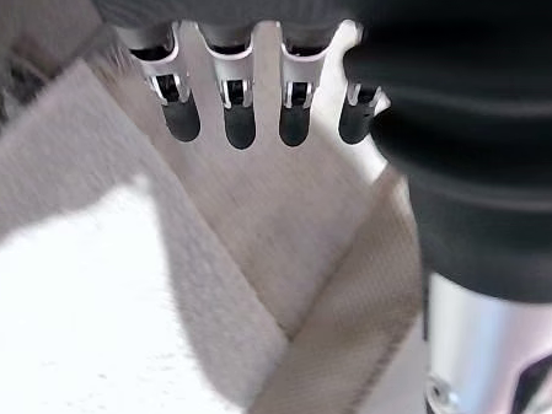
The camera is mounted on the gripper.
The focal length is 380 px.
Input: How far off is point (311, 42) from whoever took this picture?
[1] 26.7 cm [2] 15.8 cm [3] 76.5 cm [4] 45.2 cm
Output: 2
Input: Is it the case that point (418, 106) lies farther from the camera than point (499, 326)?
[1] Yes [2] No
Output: 2
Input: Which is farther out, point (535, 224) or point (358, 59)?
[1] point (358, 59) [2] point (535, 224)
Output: 2
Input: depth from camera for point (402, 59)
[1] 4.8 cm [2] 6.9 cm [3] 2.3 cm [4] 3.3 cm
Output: 2
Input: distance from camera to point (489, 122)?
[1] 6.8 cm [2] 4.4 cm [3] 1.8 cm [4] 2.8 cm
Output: 1
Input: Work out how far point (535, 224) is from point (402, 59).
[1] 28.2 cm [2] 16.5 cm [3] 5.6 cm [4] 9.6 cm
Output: 3
